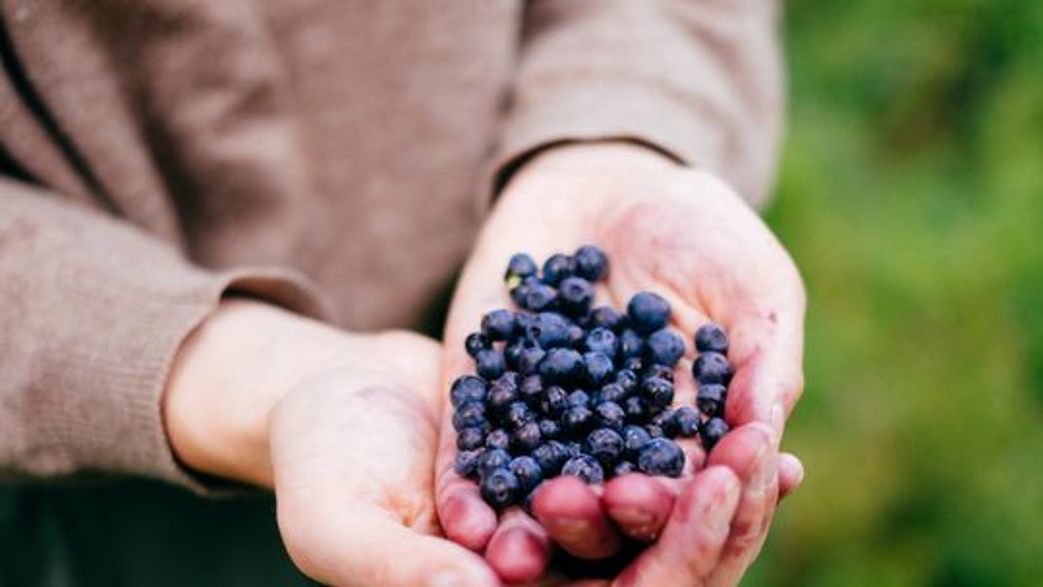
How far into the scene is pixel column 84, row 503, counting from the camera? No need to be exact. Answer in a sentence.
The distance from the camera to pixel column 84, row 503 is 62 cm.
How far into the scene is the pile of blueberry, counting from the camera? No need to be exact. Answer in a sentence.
The distance from the camera to the pile of blueberry is 50 cm.
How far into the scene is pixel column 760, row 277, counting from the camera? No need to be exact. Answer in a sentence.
The distance from the camera to pixel column 760, row 277 is 50 cm.
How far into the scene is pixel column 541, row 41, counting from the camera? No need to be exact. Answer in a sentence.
The distance from the camera to pixel column 541, row 41 is 65 cm.
